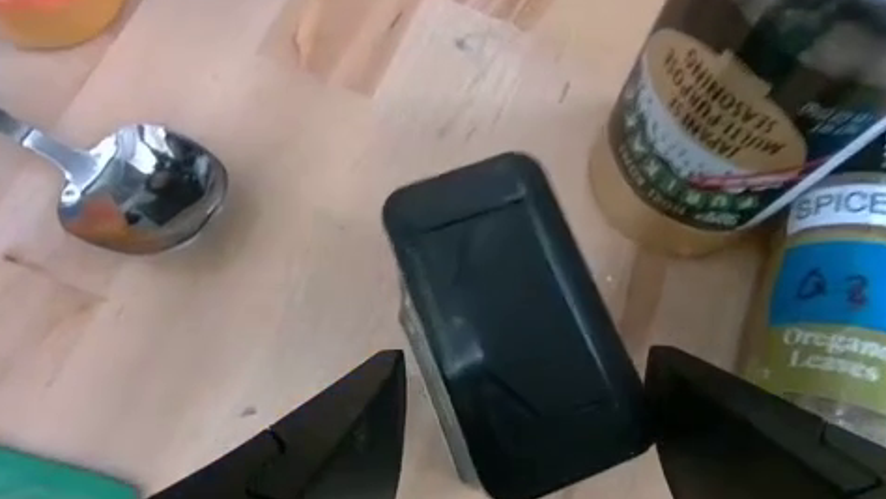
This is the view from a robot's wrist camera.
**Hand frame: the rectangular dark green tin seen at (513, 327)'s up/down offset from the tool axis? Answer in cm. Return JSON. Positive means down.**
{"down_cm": -1.3}

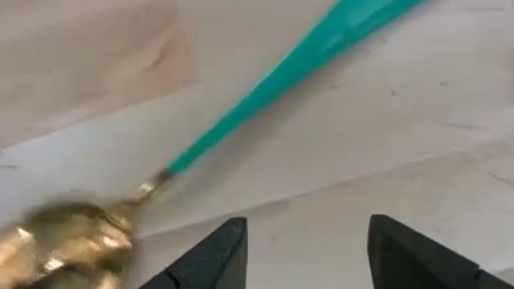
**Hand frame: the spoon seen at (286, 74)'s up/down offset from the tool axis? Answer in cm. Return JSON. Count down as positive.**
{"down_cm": -3.7}

